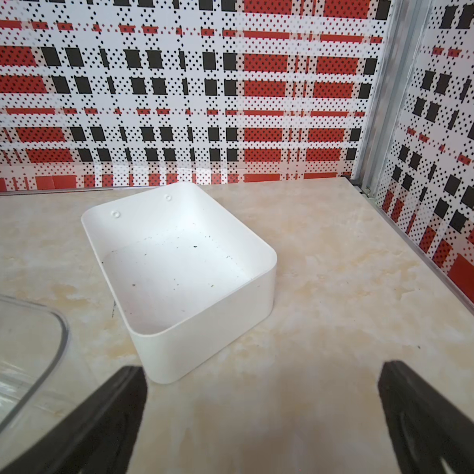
Left or right of the claw is the white box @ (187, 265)? left
How far past the fingertips, in the pointing direction, is the white box? about 0.191 meters
